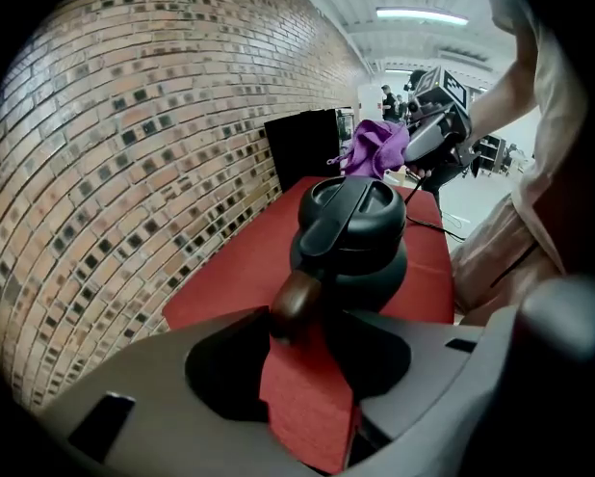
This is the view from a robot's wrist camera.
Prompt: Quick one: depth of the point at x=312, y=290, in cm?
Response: 9.4 cm

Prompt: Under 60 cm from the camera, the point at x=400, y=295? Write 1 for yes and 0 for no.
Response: 1

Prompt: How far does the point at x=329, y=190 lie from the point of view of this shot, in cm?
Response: 13.6 cm

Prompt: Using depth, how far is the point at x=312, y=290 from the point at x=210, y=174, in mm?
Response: 664 mm

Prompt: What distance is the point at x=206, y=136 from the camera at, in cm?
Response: 45.9 cm

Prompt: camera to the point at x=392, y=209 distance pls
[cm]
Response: 9.1 cm

